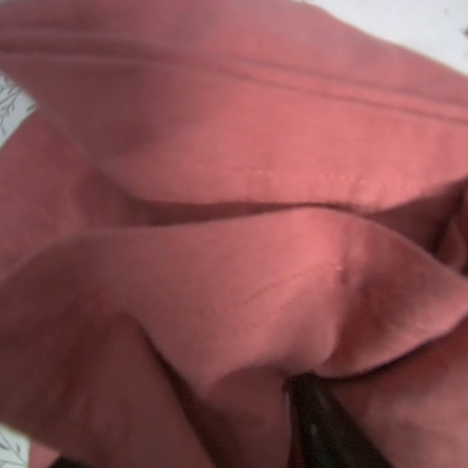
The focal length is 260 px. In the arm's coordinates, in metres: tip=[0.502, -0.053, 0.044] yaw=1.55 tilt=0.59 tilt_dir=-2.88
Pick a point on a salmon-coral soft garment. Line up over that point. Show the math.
Salmon-coral soft garment: pixel (261, 203)
Going straight down, the gripper lands at: (226, 359)
Offset right in the image ≈ 0.017 m
Offset up in the image ≈ 0.053 m
Image right, in the arm's axes = (cos(yaw), sin(yaw)) = (cos(1.55), sin(1.55)) = (0.021, 1.000)
Image up, in the arm's axes = (-sin(yaw), cos(yaw)) = (-1.000, 0.021)
Move = offset right · image right + offset up · image up = 0.017 · (0.021, 1.000) + 0.053 · (-1.000, 0.021) = (-0.053, 0.018) m
Target = tip + move = (0.502, -0.053) + (-0.053, 0.018) = (0.449, -0.035) m
Length of the move = √((-0.053)² + 0.018²) = 0.056 m
Lined up already (within 0.02 m)? 0.056 ≥ 0.02, so no
